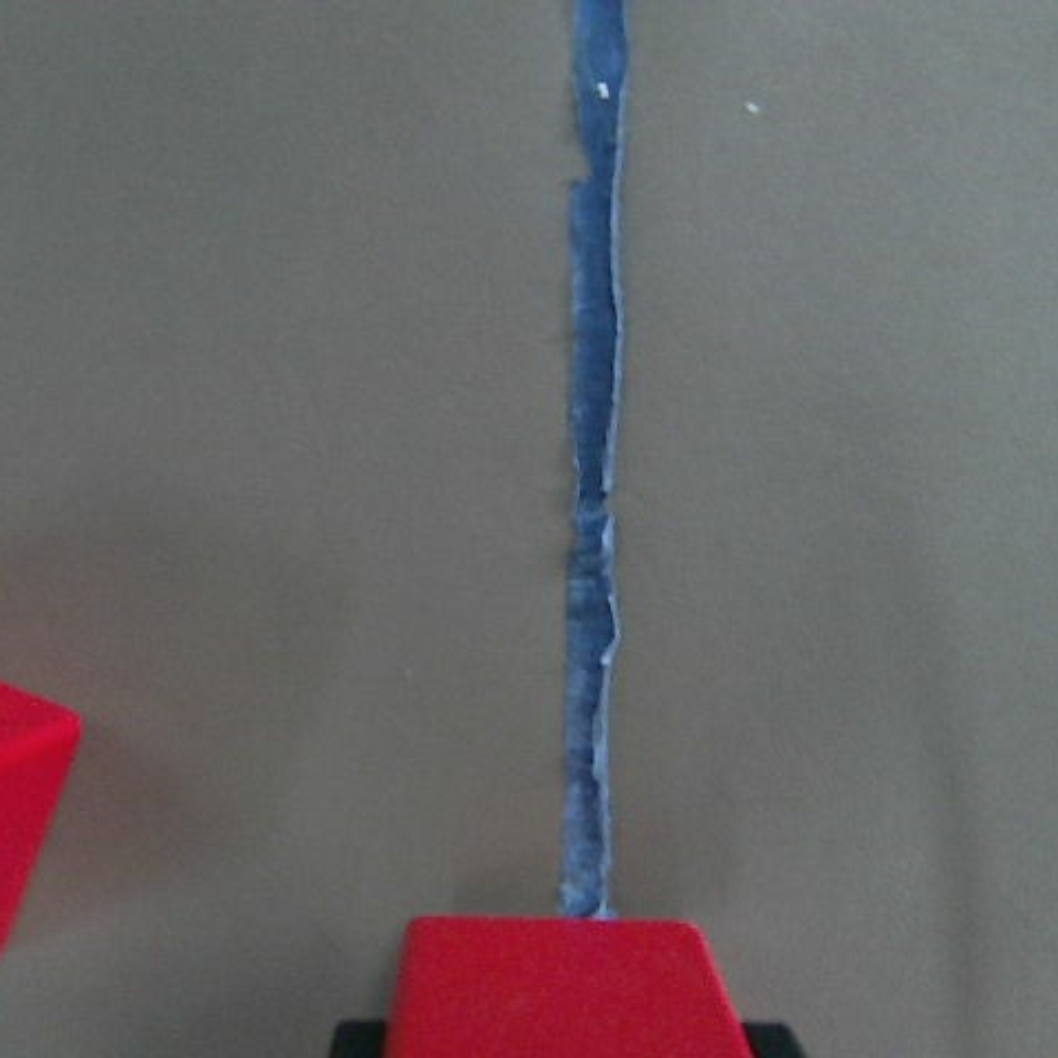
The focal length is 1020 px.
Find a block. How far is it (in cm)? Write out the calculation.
Location: (490, 986)
Edge pixels: (397, 987), (724, 987)
Apparent span = 724 - 397 = 327 px
Real span ≈ 4.6 cm
Distance = focal length × real span / apparent span = 1020 × 4.6 / 327 = 14.3 cm
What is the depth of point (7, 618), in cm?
18.7
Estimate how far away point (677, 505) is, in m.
0.179
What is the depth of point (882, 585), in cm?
17.7
